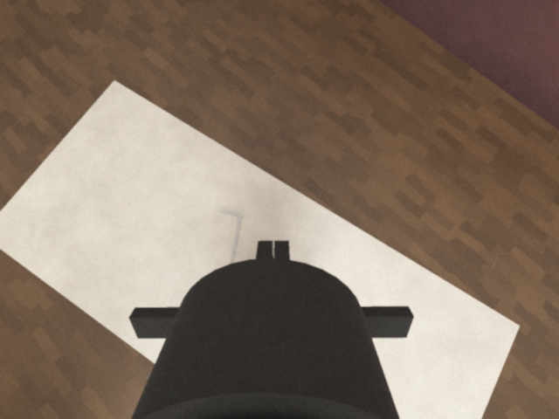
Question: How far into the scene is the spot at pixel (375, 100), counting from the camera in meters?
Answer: The spot at pixel (375, 100) is at a depth of 0.30 m.

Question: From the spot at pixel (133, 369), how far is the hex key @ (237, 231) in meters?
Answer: From the spot at pixel (133, 369) to the hex key @ (237, 231) it is 0.16 m.

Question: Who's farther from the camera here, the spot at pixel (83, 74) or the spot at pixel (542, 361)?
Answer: Depth comparison of the spot at pixel (83, 74) and the spot at pixel (542, 361): the farther is the spot at pixel (83, 74).

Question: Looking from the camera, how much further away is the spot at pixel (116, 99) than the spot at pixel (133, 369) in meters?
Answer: The distance from the camera to the spot at pixel (116, 99) minus the distance to the spot at pixel (133, 369) comes out to 0.06 m.

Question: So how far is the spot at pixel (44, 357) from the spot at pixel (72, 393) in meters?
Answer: Taking depth into account, the spot at pixel (44, 357) and the spot at pixel (72, 393) are 0.04 m apart.

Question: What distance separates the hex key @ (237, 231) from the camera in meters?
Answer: In camera coordinates, the hex key @ (237, 231) has a depth of 0.26 m.

